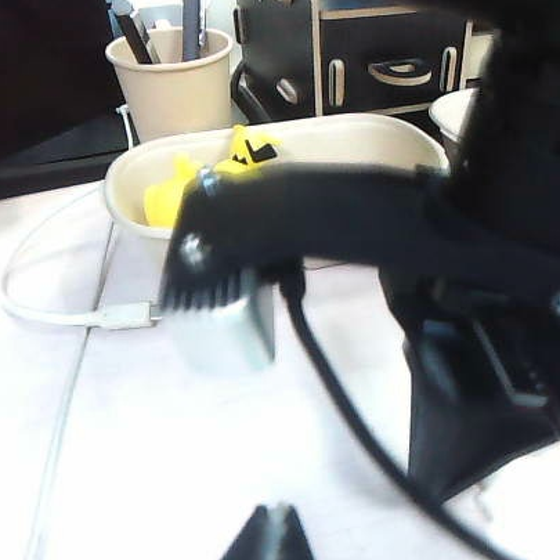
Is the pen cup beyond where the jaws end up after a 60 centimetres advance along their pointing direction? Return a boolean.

false

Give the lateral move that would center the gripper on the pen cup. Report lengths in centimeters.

From here, 8.8 centimetres left.

